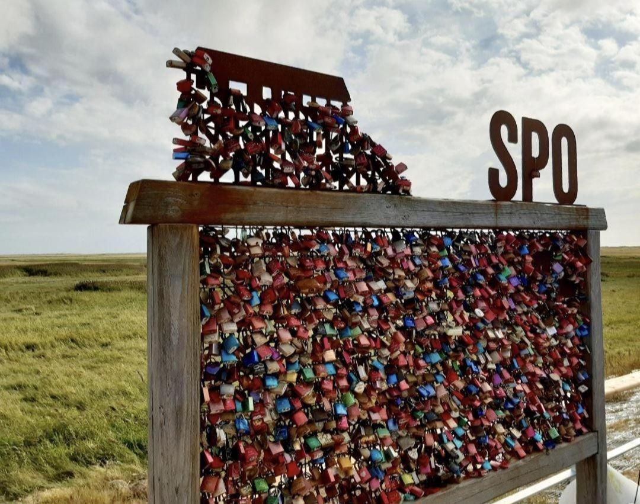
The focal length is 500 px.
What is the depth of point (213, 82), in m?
1.61
